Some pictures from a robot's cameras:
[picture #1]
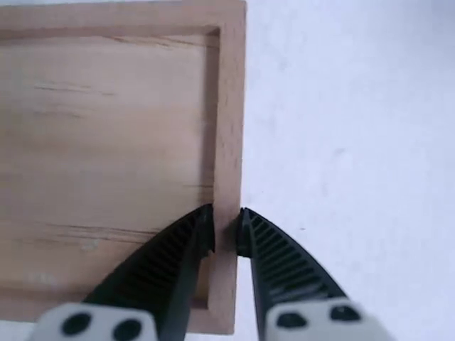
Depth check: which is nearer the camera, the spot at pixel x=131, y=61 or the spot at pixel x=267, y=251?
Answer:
spot at pixel x=267, y=251
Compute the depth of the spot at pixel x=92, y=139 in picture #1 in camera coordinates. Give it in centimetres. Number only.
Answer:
13.9
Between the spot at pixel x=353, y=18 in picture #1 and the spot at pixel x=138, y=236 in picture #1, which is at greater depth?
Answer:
spot at pixel x=353, y=18 in picture #1
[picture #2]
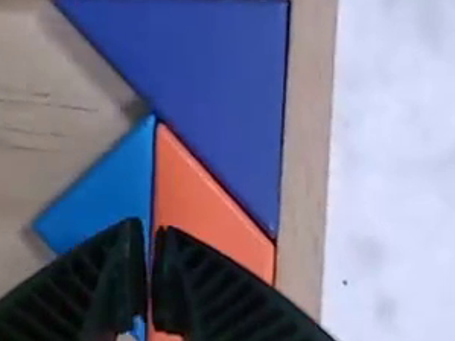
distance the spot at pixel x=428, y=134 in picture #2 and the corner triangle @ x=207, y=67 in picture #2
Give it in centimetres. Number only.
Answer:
4.9
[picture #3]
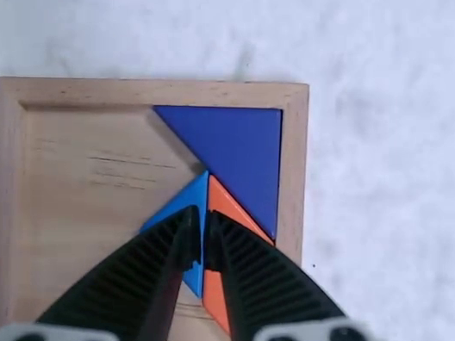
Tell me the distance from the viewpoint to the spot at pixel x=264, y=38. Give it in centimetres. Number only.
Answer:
15.1
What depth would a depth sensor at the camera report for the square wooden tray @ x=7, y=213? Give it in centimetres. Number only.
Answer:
15.1
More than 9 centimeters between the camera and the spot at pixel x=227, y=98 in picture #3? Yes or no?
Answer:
yes
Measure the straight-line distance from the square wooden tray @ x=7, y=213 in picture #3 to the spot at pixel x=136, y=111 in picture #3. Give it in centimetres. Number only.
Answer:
6.4
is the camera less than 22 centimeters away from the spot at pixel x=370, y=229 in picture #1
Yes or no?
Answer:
yes
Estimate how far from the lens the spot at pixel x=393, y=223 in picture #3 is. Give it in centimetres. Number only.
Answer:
15.1
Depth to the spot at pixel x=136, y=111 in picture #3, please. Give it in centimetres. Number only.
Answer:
14.9
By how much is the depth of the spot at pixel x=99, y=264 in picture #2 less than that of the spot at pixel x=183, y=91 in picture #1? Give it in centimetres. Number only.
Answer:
2.5
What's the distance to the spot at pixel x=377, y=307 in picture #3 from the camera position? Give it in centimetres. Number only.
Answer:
15.1
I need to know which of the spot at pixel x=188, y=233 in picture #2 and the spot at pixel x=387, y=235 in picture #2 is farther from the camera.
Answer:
spot at pixel x=387, y=235 in picture #2
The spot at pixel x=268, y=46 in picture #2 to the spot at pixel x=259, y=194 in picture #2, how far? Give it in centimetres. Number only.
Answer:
3.0
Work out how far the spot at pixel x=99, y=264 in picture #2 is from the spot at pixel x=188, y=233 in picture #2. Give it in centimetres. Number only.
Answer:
1.8
